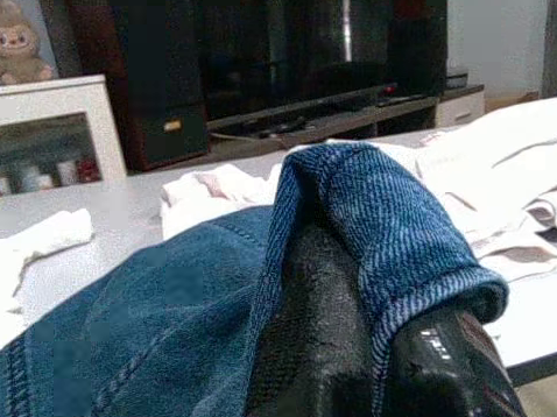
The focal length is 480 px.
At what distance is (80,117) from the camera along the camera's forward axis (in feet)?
4.101

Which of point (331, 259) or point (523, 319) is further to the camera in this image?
point (523, 319)

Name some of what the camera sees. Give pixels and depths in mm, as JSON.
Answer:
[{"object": "denim", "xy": [373, 224], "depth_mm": 71}]

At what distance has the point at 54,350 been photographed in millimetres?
257

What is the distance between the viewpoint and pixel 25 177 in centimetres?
123.8

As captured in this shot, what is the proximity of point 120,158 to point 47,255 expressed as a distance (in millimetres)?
800

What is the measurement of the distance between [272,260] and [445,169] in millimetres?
446

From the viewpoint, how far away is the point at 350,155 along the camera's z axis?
8.2cm

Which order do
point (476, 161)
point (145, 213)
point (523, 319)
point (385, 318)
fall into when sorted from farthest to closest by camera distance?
point (145, 213)
point (476, 161)
point (523, 319)
point (385, 318)

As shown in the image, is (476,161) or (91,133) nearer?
(476,161)

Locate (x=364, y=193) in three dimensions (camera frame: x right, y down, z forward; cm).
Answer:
(1.4, -0.2, 7.6)

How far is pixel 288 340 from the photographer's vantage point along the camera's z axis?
6.1 centimetres

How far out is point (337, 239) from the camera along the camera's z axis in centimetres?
7.9

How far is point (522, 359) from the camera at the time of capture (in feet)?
0.848

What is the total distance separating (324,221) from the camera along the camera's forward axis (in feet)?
0.278

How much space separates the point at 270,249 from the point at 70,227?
564 mm

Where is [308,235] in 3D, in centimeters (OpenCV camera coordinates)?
(0.5, 0.5, 8.2)
